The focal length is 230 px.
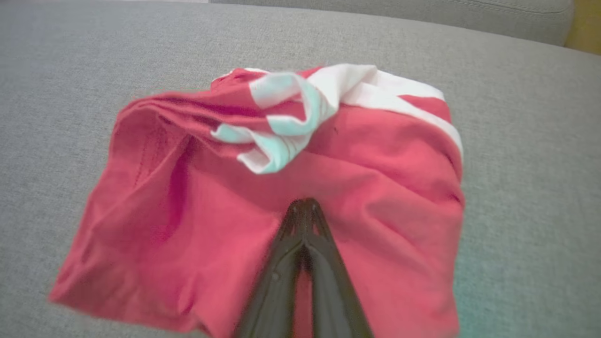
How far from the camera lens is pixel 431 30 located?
0.198m

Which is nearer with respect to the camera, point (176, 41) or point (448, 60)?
point (448, 60)

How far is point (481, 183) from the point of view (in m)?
0.132

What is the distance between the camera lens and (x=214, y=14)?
0.716 feet

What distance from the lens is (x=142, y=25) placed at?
0.217 metres

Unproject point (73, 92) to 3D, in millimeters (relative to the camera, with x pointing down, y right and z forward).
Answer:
(-78, -185, 179)

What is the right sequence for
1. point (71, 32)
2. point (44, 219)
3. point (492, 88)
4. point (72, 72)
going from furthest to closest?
point (71, 32) > point (72, 72) > point (492, 88) > point (44, 219)

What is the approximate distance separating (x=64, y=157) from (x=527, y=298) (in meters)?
0.287

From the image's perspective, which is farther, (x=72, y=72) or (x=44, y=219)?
(x=72, y=72)

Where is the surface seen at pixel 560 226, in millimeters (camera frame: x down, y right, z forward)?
(21, 144, 121)

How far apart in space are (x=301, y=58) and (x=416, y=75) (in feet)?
0.288

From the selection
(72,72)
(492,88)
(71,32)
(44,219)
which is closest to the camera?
(44,219)

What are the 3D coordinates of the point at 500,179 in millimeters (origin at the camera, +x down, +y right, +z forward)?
(-5, 118, 133)

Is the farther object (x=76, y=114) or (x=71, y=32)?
(x=71, y=32)

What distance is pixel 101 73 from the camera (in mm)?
187

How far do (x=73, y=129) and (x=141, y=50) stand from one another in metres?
0.090

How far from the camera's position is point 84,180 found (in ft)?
0.469

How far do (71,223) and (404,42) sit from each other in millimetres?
271

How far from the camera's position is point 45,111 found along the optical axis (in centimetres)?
17.2

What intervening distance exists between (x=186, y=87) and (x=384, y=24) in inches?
6.99

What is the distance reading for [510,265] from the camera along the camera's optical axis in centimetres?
11.5

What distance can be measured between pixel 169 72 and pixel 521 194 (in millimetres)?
256

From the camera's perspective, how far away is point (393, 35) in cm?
19.5
